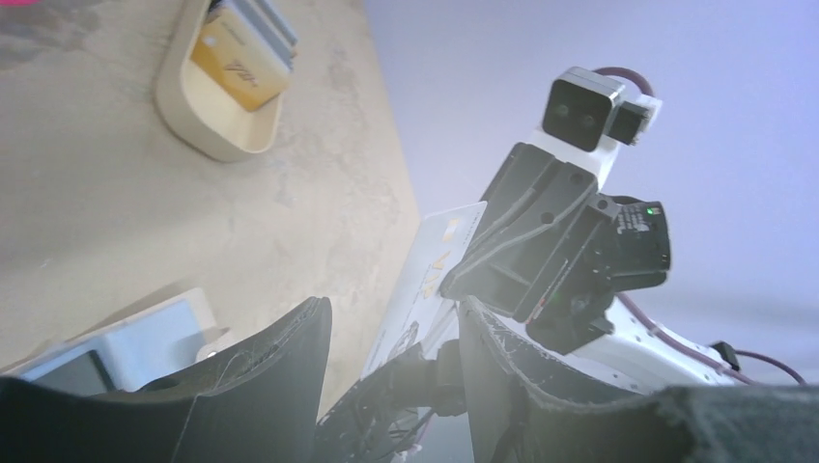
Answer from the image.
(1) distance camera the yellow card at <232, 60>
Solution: 393 millimeters.
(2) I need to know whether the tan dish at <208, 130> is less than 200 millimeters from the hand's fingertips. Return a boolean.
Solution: False
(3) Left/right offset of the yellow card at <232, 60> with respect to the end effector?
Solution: 167 millimeters to the left.
